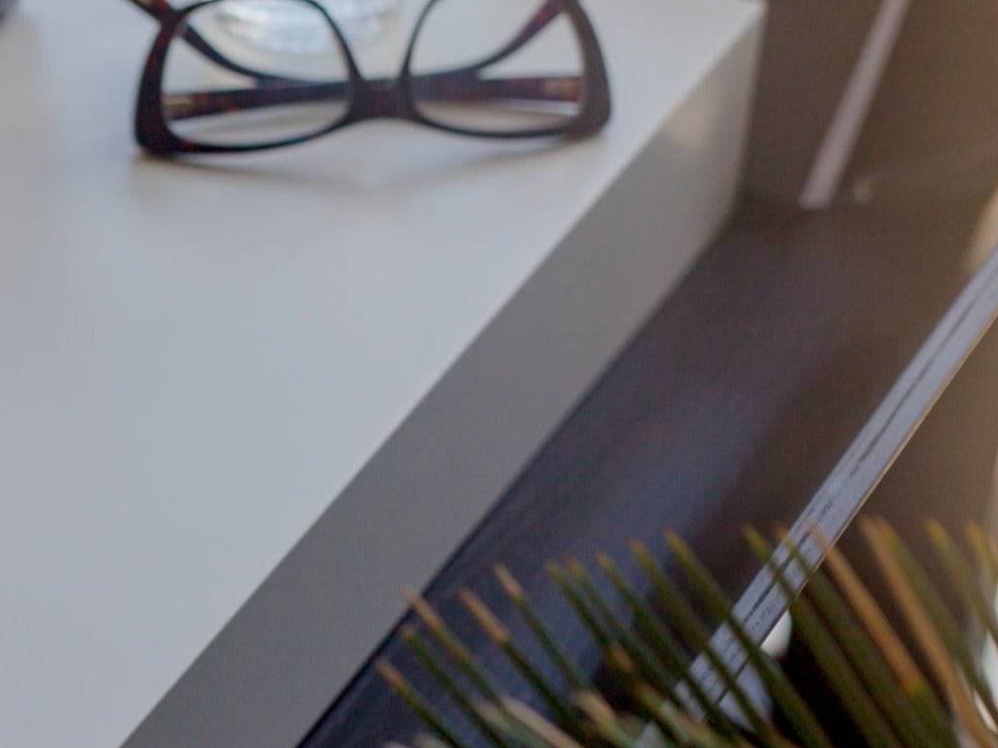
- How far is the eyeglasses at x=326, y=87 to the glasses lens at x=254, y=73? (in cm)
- Around 2.2 cm.
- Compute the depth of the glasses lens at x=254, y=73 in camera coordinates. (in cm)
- It's 112.8 cm away.
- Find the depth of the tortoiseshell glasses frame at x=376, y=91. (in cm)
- Looks like 111.7 cm.
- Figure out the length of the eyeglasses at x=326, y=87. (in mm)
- About 135 mm, I think.
